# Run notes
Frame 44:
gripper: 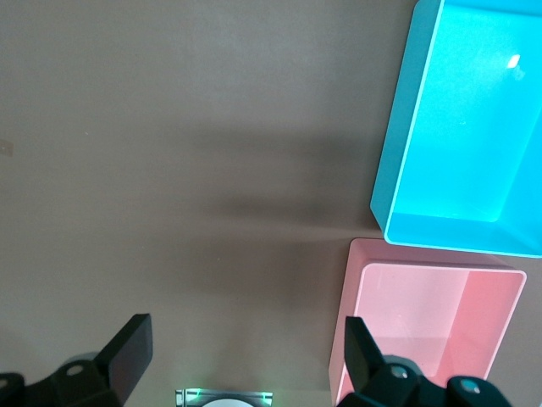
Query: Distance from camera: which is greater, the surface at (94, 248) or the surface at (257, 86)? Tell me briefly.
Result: Farther: the surface at (94, 248)
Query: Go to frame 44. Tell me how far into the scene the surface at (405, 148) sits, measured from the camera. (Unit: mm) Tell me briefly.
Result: 402 millimetres or so.
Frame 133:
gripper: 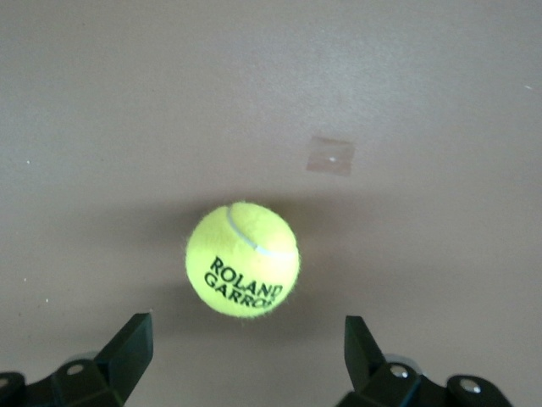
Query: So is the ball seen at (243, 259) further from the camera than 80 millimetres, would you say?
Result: yes
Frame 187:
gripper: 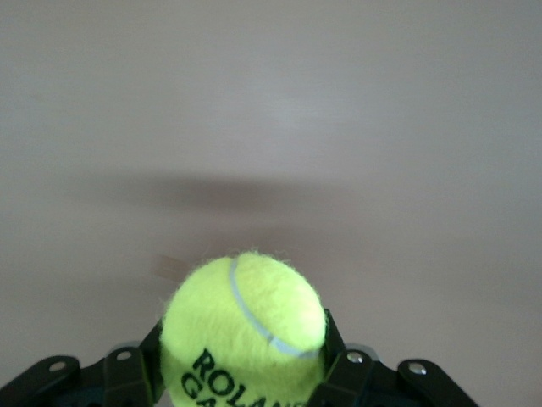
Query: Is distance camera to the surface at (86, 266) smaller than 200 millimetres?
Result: no
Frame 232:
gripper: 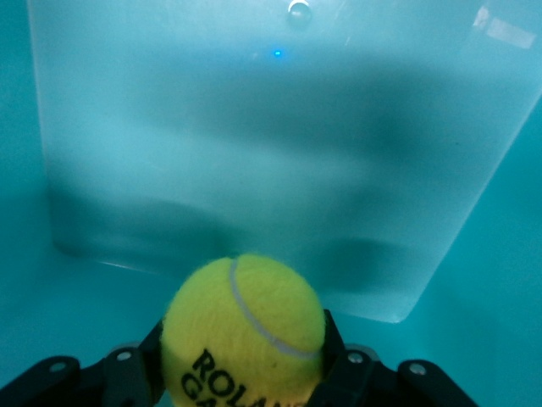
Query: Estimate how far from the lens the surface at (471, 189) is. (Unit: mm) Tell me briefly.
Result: 167 millimetres or so.
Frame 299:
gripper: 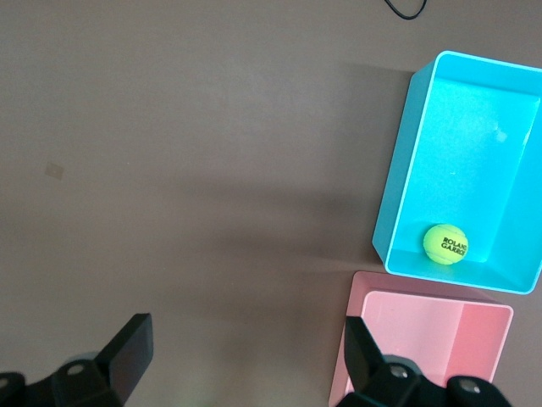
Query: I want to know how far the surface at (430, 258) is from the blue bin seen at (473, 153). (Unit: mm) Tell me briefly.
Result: About 196 millimetres, straight-line.
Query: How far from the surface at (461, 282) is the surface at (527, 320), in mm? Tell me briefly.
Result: Just about 253 millimetres.
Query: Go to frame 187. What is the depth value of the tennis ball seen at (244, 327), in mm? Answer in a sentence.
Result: It's roughly 107 millimetres from the lens.
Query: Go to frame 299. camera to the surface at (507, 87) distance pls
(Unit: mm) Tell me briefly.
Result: Approximately 523 millimetres.
